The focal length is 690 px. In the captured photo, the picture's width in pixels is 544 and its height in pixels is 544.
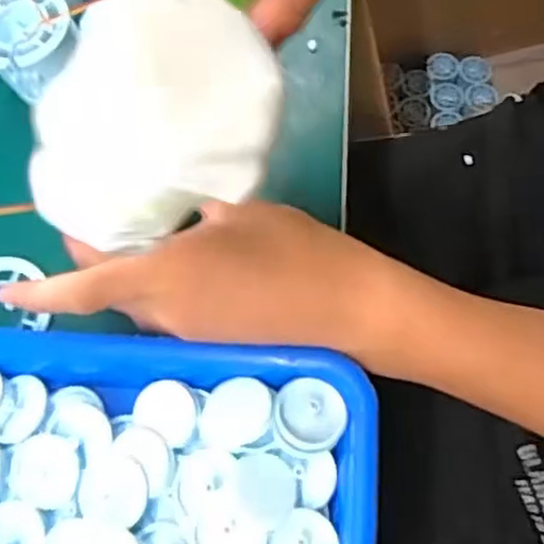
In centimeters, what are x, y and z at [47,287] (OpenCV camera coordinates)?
(-10.0, 0.4, 31.8)

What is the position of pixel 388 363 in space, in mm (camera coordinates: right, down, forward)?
(55, 40, 328)

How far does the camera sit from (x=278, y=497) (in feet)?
1.033

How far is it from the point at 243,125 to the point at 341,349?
0.549 ft

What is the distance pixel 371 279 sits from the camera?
1.022 ft

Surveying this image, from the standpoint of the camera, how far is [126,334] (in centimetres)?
34.7

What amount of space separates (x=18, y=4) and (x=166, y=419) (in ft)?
0.797

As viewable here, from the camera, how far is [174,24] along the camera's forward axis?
0.584 ft

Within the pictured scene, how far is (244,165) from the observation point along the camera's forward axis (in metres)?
0.181

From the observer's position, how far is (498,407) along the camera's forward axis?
334mm

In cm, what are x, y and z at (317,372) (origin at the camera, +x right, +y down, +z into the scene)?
(2.2, 4.4, 32.7)

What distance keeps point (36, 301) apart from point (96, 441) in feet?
0.231

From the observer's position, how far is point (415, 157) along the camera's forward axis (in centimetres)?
56.6

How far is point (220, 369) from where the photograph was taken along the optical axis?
0.337 meters

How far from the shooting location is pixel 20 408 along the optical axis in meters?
0.353
